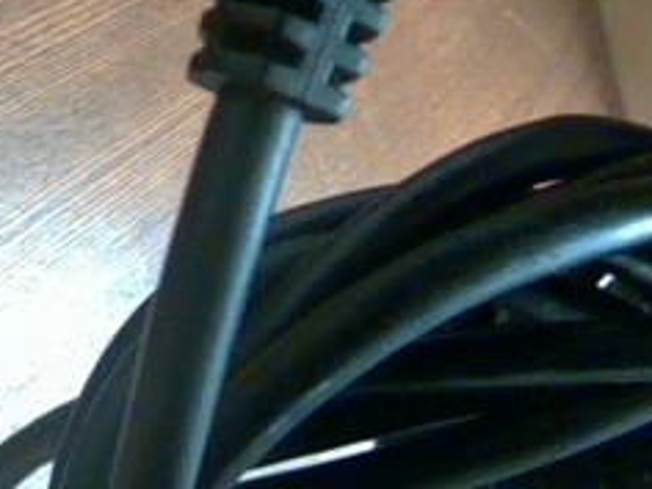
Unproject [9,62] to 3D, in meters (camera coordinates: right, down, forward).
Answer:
(-0.094, -0.055, 0.257)

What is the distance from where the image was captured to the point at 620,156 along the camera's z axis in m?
0.106

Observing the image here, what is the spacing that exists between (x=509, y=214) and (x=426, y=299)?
1.3cm

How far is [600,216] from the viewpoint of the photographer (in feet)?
0.311

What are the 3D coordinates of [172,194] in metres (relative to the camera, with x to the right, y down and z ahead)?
(-0.055, -0.018, 0.319)

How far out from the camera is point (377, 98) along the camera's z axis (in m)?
0.465

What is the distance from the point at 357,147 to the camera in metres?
0.440

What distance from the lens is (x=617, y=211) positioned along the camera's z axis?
0.095m

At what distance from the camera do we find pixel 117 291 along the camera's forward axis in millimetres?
289

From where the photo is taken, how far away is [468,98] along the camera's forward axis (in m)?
0.565

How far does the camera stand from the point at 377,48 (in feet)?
1.540

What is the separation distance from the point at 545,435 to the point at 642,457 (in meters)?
0.014

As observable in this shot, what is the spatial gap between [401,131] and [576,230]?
394mm

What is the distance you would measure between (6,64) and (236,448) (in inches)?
8.06

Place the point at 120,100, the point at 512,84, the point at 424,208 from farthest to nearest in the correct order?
the point at 512,84 > the point at 120,100 > the point at 424,208

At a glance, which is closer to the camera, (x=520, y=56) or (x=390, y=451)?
(x=390, y=451)

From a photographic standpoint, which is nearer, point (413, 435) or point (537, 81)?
point (413, 435)

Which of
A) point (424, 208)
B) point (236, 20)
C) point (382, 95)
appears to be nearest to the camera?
point (236, 20)

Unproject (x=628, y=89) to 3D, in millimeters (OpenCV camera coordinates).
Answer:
(257, -137, 867)

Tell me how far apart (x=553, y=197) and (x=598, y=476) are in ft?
0.118

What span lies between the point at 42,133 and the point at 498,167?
0.198 metres

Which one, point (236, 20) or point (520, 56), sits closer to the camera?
point (236, 20)

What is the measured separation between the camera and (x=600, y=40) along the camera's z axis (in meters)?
0.830
